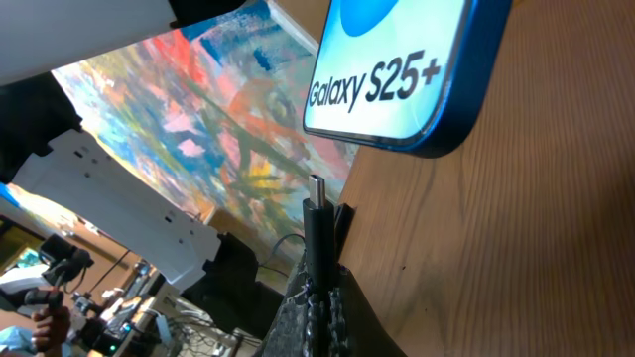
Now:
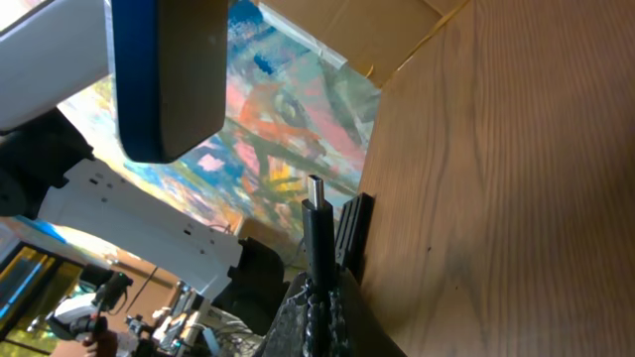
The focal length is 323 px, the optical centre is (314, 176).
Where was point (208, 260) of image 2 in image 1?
[185, 250]
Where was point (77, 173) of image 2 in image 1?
[62, 143]
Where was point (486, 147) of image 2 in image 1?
[470, 179]
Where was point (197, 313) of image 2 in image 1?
[153, 299]
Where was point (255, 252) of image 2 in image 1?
[234, 248]
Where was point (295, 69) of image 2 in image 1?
[293, 70]
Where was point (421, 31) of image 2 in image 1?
hidden
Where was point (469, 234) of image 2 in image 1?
[444, 260]
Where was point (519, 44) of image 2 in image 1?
[513, 86]
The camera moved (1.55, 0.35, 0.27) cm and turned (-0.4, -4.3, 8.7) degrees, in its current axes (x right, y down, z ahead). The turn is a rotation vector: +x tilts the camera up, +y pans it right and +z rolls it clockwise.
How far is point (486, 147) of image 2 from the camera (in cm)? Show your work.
In image 1: (470, 179)
Lens distortion: small
With the camera's turn undone = (470, 179) rotated by (0.4, 4.3, -8.7) degrees = (499, 150)
Disparity in x = 499 − 486 = 13 px
Pixels from centre = 499 − 314 = 185 px
Depth = (focal length × move right − pixels from centre × move ahead) / disparity = (323 × 1.55 − 185 × 0.27) / 13 = (500.65 − 49.95) / 13 = 450.7 / 13 = 34.7 cm
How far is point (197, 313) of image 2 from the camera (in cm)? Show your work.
In image 1: (153, 299)
Lens distortion: small
With the camera's turn undone = (153, 299) rotated by (0.4, 4.3, -8.7) degrees = (202, 313)
Disparity in x = 202 − 197 = 5 px, too small to triangulate
Depth by eye ≈ 136.2 cm
